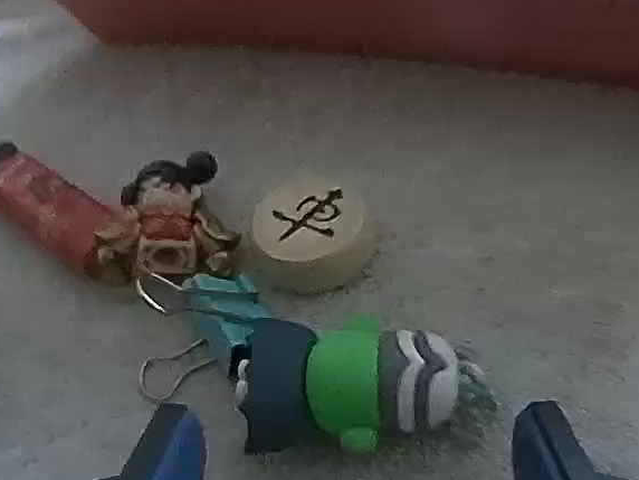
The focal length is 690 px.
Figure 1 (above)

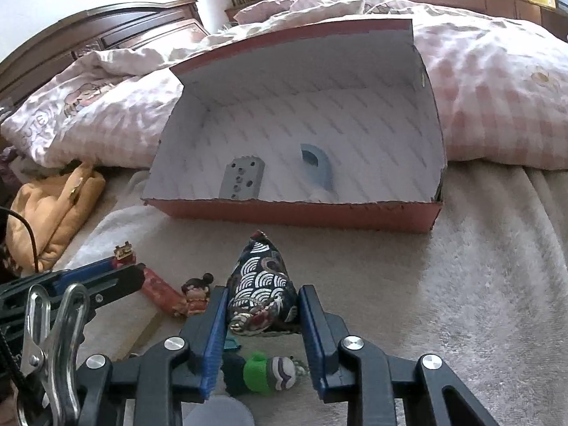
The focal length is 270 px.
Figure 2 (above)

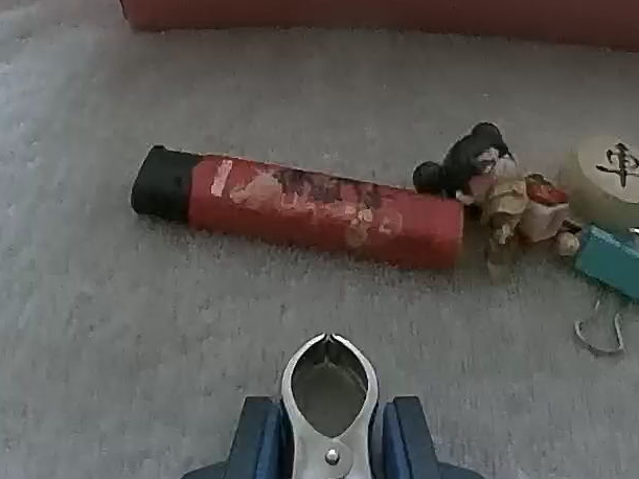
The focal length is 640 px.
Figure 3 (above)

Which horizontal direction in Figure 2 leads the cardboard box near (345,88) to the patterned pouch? left
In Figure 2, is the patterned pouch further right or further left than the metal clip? right
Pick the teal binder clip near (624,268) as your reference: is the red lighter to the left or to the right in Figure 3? left
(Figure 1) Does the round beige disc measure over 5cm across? no
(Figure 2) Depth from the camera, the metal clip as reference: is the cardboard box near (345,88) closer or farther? farther
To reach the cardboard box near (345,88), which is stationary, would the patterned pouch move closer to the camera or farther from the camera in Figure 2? farther
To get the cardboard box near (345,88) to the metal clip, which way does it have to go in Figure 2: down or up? down
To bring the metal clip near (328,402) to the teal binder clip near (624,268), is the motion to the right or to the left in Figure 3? right
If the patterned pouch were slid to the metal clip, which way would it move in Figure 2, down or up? down
